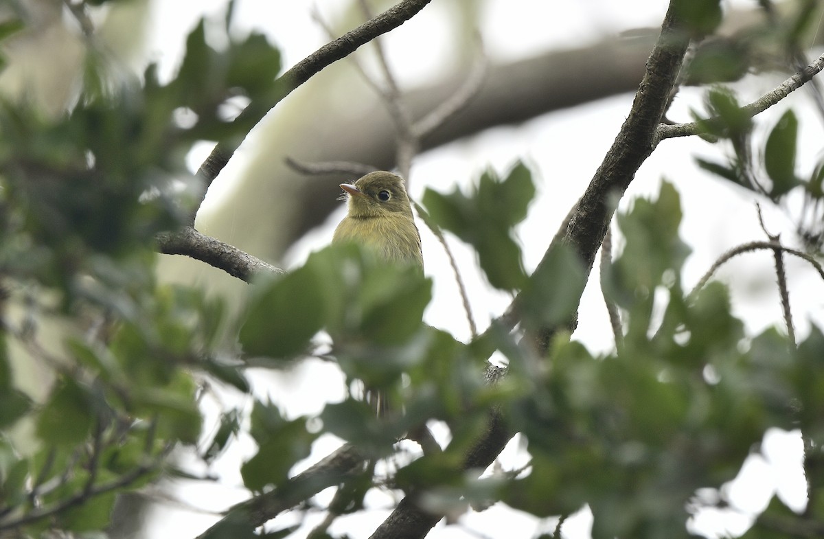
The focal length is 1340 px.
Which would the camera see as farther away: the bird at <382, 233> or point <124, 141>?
The bird at <382, 233>, by depth.
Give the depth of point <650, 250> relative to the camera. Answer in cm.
Estimated at 24.1 cm.
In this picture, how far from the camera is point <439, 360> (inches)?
Its depth is about 9.0 in.
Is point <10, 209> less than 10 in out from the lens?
Yes.
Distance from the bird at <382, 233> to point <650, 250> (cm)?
I get 42.2 cm.
